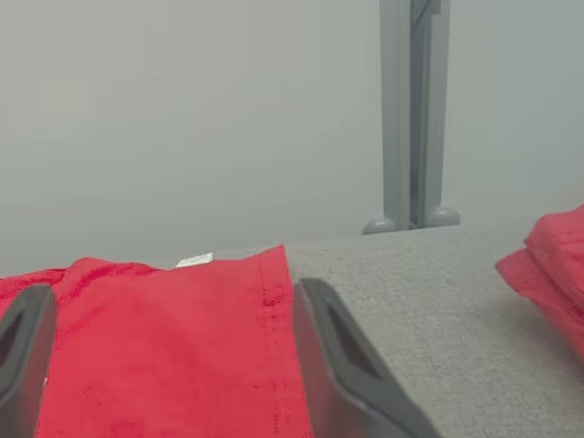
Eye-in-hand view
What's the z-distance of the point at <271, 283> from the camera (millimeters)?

Roughly 354mm.

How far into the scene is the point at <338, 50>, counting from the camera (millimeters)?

About 663mm.

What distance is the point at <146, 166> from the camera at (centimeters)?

Close to 69.2cm.

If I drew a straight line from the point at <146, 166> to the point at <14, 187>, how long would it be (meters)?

Roughly 0.169m.

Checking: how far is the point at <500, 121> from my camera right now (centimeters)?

About 71.8cm from the camera.

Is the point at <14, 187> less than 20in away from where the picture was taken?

no

